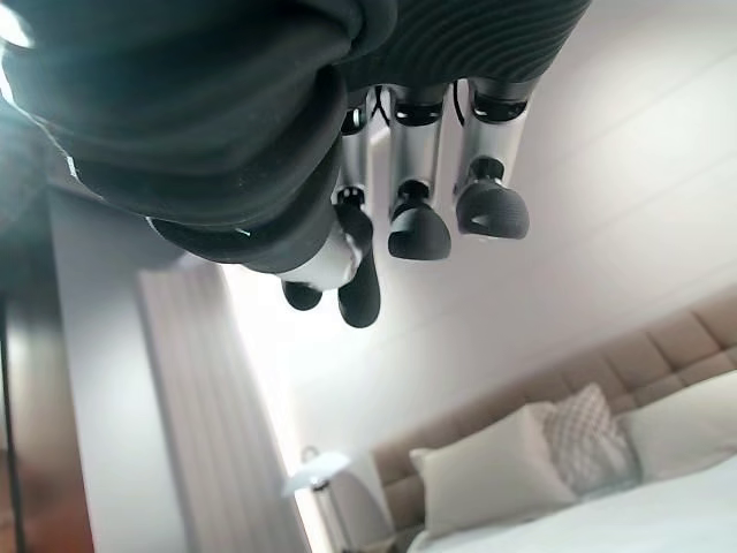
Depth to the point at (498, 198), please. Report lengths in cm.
12.3 centimetres

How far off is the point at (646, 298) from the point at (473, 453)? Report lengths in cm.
69.7 centimetres

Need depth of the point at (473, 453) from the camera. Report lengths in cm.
113.2 centimetres

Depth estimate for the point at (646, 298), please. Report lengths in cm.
109.2 centimetres

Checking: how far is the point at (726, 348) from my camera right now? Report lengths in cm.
98.0 centimetres

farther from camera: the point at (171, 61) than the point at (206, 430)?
nope

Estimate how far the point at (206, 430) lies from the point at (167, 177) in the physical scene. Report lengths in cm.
170.5 centimetres

